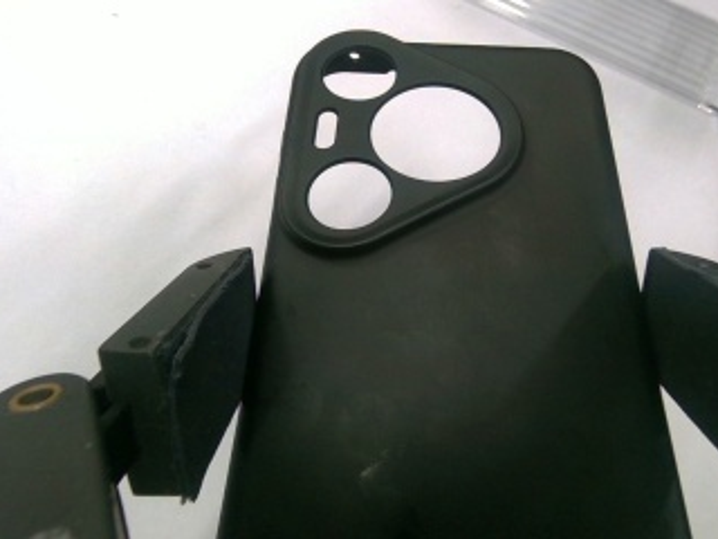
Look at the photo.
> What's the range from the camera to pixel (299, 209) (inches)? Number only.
4.0
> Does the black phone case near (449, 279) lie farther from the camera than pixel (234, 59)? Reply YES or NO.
NO
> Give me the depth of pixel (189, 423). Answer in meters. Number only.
0.073
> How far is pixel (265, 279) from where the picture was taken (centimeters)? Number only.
10.1
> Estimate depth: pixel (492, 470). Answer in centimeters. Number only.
8.1
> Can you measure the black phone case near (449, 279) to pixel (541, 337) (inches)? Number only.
0.8
